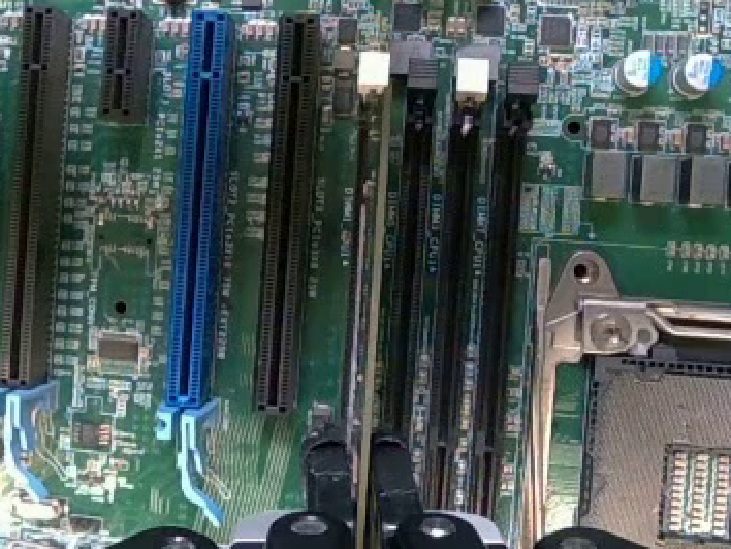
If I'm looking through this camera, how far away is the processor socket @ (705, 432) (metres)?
0.187 metres
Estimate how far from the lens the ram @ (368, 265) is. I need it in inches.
7.4 inches
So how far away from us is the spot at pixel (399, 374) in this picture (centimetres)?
18.7 centimetres
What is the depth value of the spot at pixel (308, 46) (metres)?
0.181 metres
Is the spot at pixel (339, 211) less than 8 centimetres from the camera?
no
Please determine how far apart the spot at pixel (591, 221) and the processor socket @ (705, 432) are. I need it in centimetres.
5.2 centimetres
